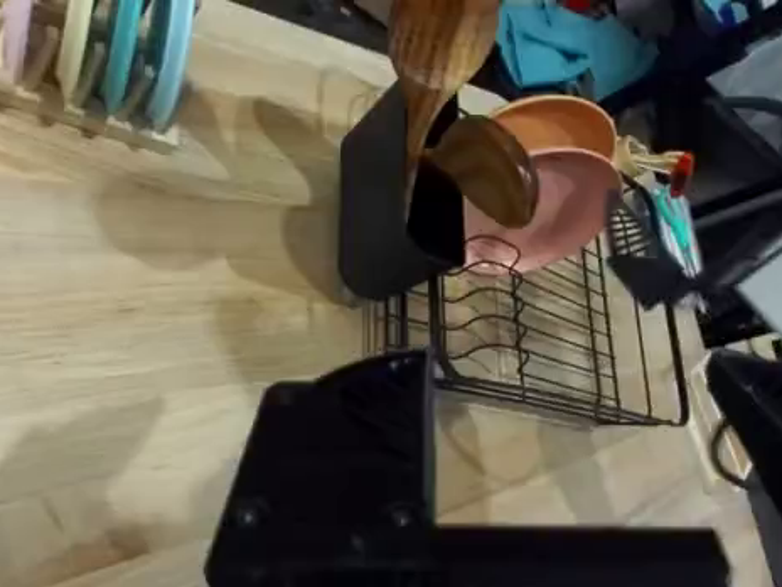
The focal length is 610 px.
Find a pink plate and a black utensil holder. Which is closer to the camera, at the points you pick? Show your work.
Pink plate: at (578, 176), depth ≈ 56.2 cm
Black utensil holder: at (395, 250), depth ≈ 40.8 cm
Depths: 40.8 < 56.2
Answer: black utensil holder
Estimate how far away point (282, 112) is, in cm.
51.2
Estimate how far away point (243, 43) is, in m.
0.50
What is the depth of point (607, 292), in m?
0.83
